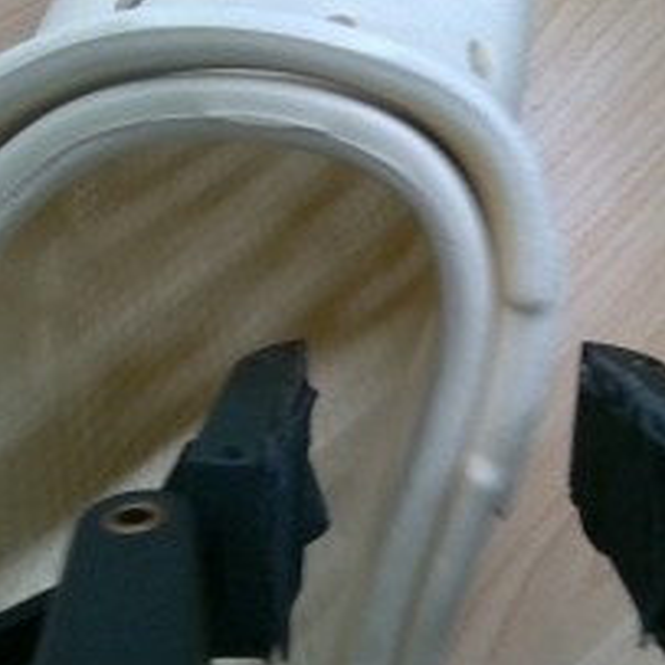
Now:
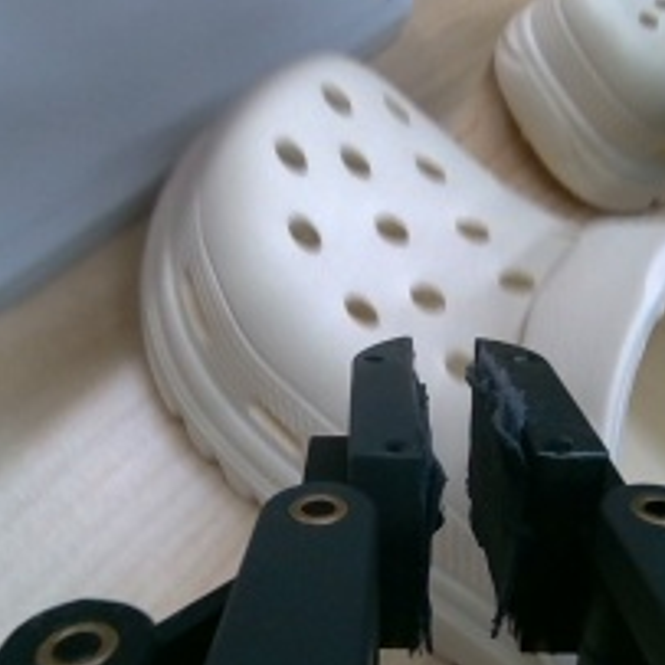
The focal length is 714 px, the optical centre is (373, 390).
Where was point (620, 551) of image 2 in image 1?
on the gripper
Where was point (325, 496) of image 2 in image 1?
on the gripper
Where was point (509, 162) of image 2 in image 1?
out of view
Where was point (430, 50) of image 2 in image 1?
out of view
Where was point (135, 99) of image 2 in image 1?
out of view
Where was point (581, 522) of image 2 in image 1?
on the gripper
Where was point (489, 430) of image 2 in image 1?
on the gripper
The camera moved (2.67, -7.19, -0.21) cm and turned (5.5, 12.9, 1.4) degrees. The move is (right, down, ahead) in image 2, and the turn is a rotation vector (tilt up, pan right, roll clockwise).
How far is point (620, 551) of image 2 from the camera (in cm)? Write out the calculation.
Same point in image 1: it moves with the camera, so can't triangulate
Depth by eye: about 6.8 cm
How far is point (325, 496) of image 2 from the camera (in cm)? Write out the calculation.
Same point in image 1: it moves with the camera, so can't triangulate
Depth by eye: about 7.5 cm
